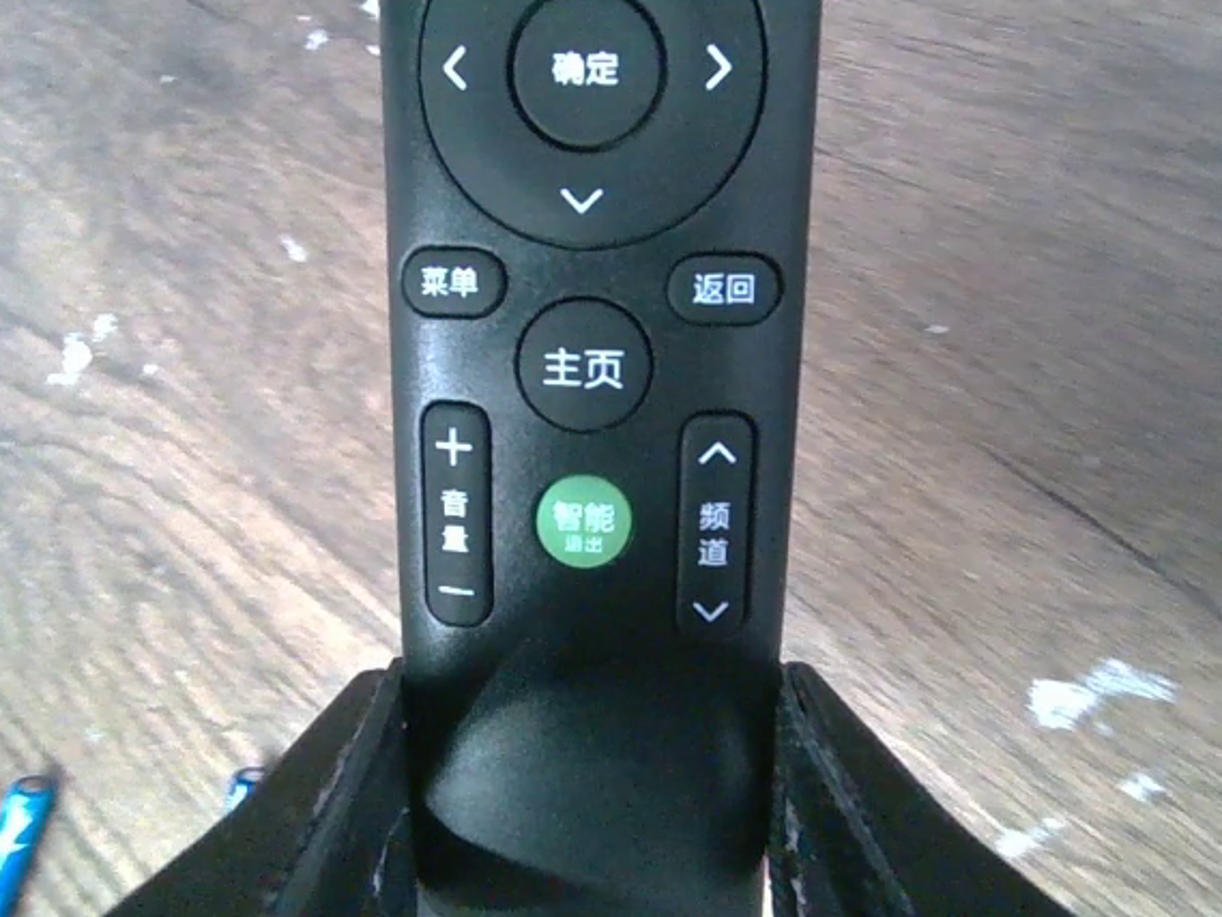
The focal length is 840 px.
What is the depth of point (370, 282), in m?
0.215
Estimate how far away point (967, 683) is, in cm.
15.4
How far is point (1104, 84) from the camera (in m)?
0.157
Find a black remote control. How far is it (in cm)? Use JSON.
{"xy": [600, 65], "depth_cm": 6.8}
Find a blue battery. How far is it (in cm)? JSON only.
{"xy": [26, 806], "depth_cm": 22.9}
